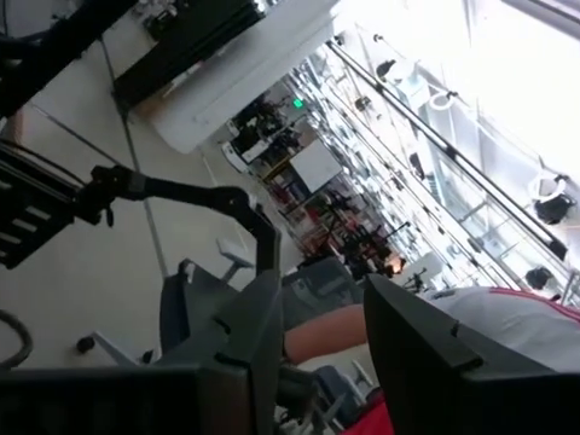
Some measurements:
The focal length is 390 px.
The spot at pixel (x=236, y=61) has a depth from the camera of 413.4 cm.
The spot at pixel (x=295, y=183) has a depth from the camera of 562.4 cm.
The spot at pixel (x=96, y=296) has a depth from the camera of 198.3 cm.
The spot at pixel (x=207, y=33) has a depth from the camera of 382.7 cm.
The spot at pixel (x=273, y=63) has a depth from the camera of 424.1 cm.
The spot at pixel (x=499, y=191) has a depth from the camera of 475.7 cm.
